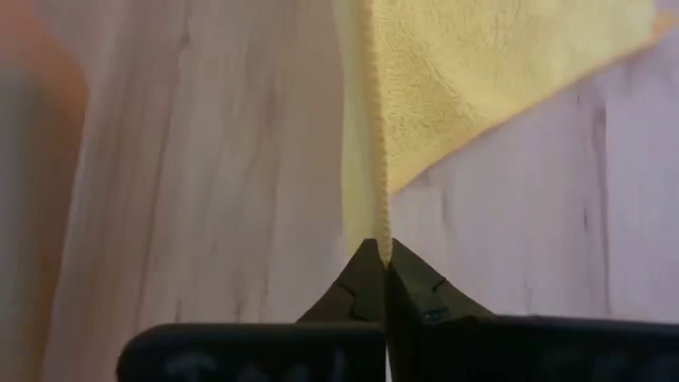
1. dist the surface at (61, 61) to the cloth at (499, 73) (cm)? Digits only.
21.4
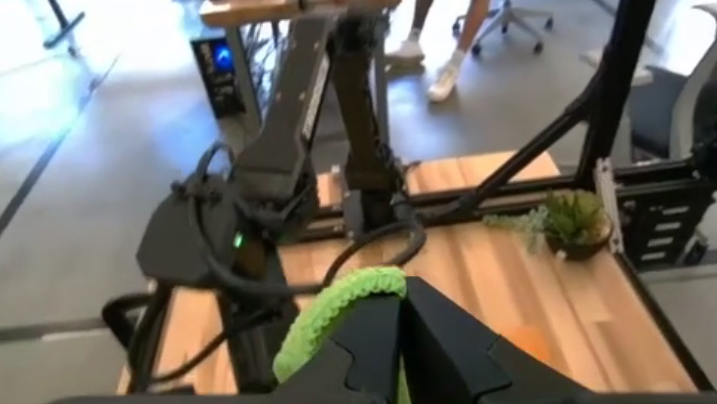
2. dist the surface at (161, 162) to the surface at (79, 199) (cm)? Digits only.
45.3
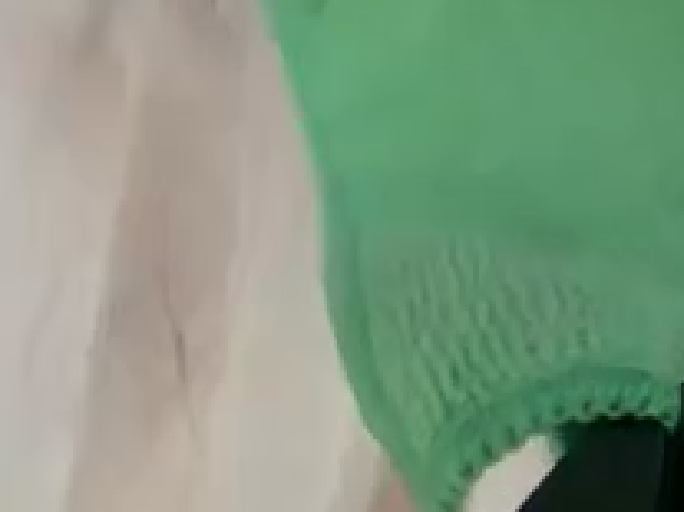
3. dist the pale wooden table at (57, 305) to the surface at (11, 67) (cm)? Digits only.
7.6
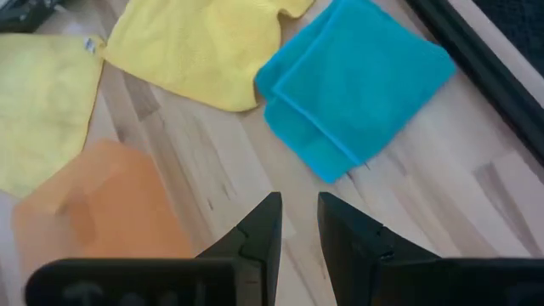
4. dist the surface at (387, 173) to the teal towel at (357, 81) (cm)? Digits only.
9.9
